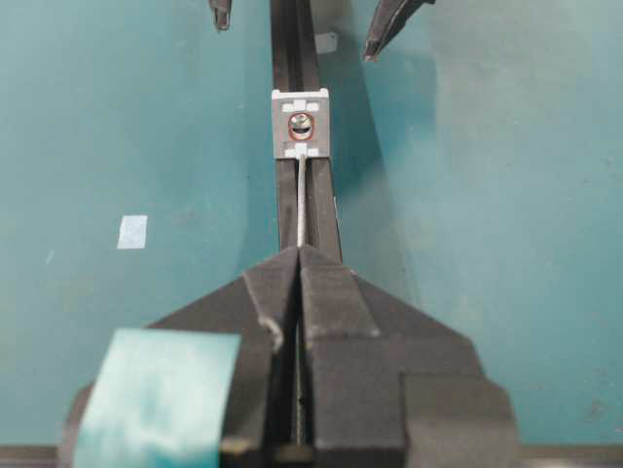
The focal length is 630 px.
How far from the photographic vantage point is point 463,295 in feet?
0.776

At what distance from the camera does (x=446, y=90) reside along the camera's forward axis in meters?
0.318

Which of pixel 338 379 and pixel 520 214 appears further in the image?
pixel 520 214

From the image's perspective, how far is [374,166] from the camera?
11.12 inches

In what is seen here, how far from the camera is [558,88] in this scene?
320mm

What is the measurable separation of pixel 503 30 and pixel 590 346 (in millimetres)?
204

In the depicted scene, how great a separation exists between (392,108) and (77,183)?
15.1 cm

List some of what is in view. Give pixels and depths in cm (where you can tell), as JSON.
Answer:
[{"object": "metal fitting", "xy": [300, 123], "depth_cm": 21.7}, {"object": "black rail", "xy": [290, 40], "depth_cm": 28.1}, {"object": "wire", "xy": [303, 200]}]

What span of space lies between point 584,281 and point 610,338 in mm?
26

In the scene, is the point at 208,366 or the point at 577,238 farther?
the point at 577,238

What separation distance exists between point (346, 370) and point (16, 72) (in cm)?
30.7

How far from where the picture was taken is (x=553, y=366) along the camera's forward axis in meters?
0.217

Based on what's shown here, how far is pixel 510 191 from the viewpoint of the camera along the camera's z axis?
0.893 ft

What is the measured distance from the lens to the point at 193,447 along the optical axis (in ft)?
0.256

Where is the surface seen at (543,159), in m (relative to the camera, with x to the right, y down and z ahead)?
(0.107, -0.038, 0.285)

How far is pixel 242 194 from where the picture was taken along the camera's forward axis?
271mm

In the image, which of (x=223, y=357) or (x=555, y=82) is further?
(x=555, y=82)

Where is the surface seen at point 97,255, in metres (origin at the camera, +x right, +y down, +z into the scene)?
(-0.082, 0.005, 0.249)
